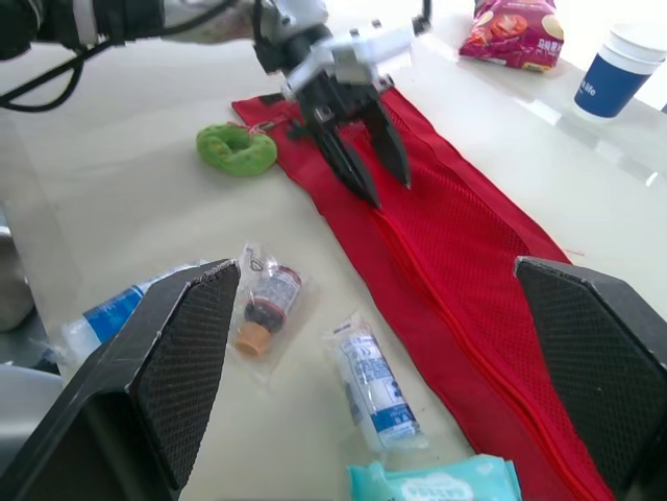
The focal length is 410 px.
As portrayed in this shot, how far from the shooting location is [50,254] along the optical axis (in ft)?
1.001

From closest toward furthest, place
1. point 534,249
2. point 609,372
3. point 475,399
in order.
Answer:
point 609,372
point 475,399
point 534,249

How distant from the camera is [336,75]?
0.996ft

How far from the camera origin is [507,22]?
59.5cm

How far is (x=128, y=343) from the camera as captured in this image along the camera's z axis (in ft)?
0.205

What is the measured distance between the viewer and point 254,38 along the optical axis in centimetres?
33.6

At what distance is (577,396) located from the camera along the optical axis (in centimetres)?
7.7

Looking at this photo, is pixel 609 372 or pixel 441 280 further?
pixel 441 280

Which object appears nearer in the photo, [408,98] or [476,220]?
[476,220]

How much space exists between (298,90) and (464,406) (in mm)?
261

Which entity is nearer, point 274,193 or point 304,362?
point 304,362

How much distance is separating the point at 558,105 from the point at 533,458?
503 millimetres

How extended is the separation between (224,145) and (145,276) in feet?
0.487

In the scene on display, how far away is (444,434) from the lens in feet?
0.837

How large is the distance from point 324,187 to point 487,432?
9.19 inches

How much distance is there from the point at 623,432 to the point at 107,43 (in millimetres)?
364

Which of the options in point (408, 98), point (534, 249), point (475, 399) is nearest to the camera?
point (475, 399)

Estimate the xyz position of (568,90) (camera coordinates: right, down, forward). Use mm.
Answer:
(360, -241, 603)

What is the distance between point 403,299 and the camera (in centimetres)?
30.9

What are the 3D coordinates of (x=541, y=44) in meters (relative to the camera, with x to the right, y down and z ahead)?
(0.308, -0.299, 0.583)

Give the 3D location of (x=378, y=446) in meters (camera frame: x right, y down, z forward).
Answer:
(0.029, 0.119, 0.243)

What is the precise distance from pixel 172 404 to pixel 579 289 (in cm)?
7.6

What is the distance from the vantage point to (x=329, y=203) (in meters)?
0.361
